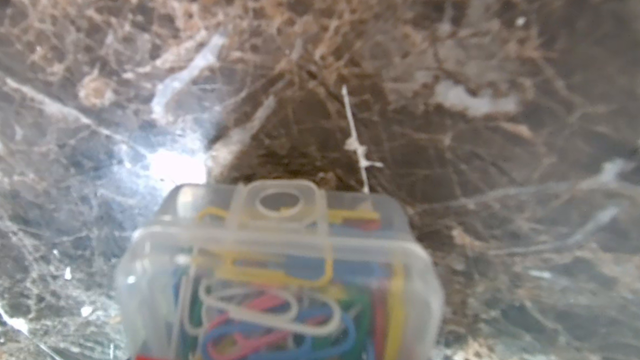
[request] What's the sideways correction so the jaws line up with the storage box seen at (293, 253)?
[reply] right 0.1 inches
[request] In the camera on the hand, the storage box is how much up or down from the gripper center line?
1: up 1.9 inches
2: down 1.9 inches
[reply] 1: up 1.9 inches
